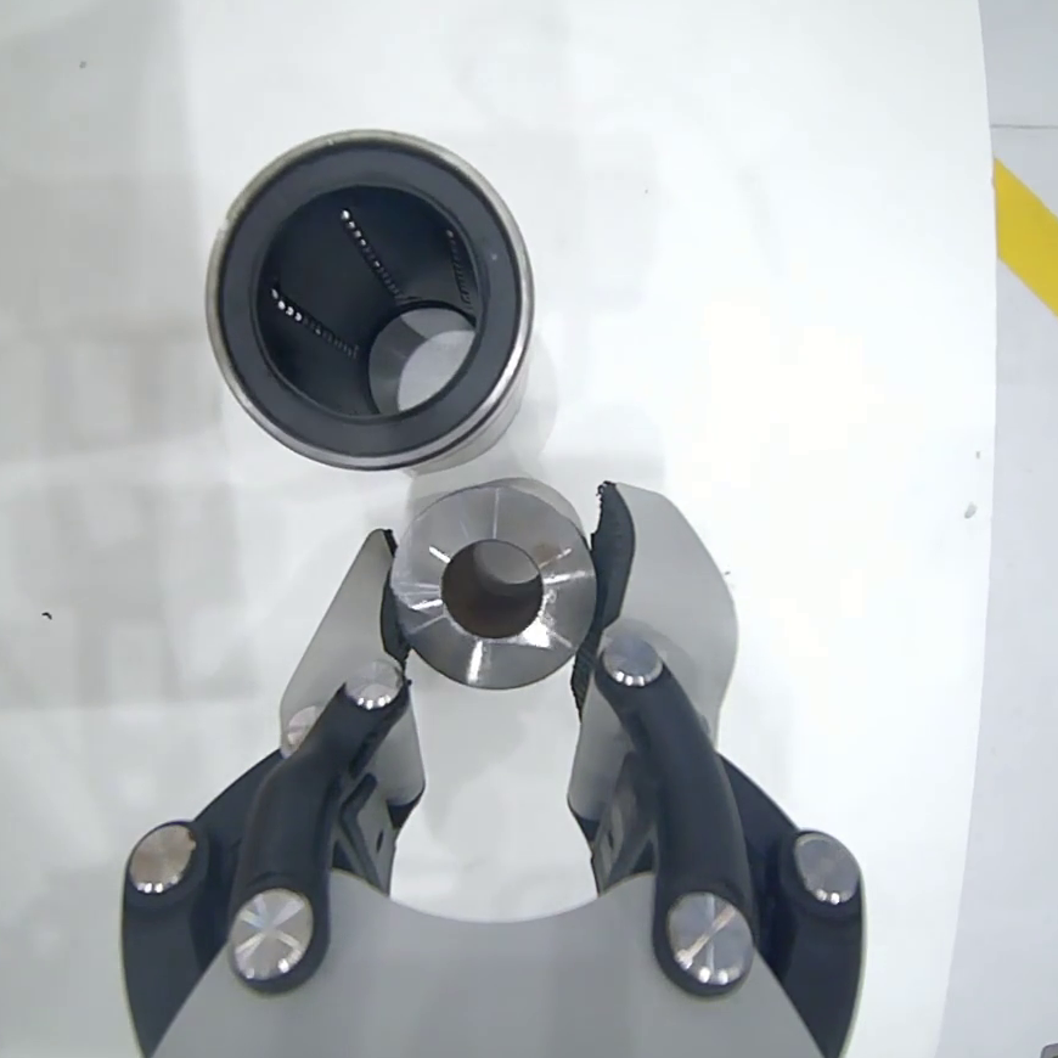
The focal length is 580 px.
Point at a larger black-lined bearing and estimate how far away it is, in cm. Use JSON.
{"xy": [372, 299], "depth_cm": 13.6}
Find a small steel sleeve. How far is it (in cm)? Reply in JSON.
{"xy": [545, 607], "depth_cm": 10.3}
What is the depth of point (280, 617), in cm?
16.6
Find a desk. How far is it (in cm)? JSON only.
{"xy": [789, 280], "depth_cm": 15.0}
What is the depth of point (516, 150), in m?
0.149
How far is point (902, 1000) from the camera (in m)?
0.174
